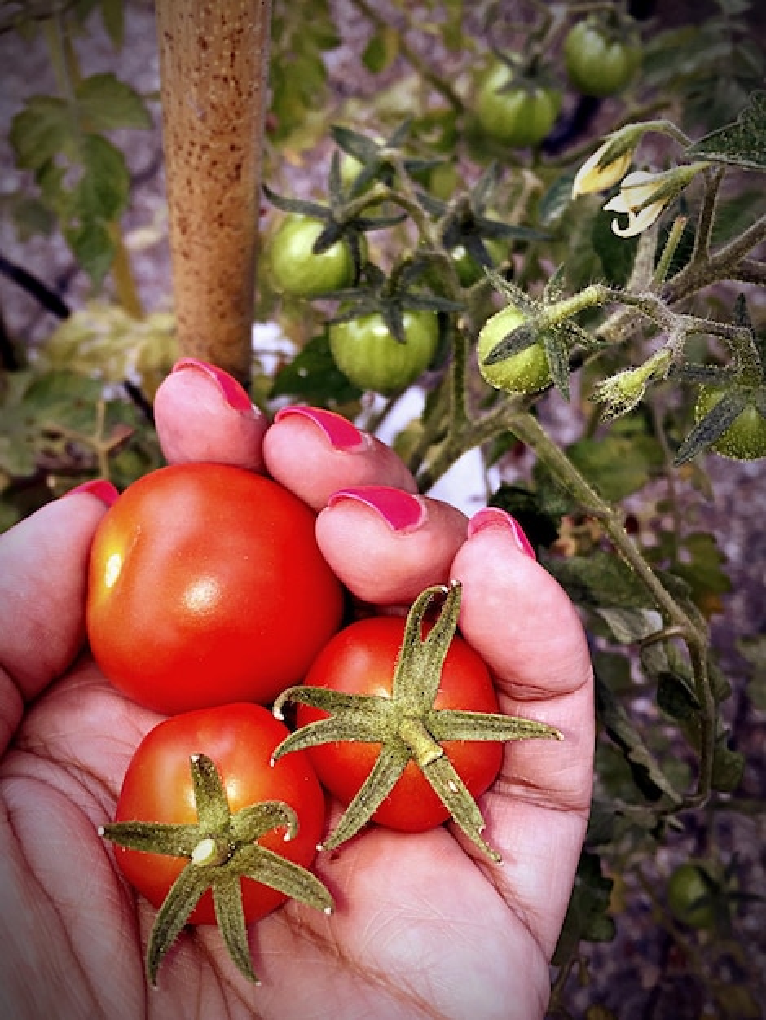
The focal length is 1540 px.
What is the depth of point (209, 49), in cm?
24.6
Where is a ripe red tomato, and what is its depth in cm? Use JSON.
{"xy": [207, 590], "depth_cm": 26.1}
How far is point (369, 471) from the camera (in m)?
0.277
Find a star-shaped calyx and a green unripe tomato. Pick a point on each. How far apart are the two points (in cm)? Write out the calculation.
Star-shaped calyx: at (408, 725), depth ≈ 24.9 cm
Green unripe tomato: at (383, 351), depth ≈ 29.0 cm
Gap across the image ≈ 6.5 cm
Depth gap = 29.0 − 24.9 = 4.1 cm
Distance = √(gap across the image² + depth gap²) = √(6.5² + 4.1²) = 7.7 cm
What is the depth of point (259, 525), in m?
0.269
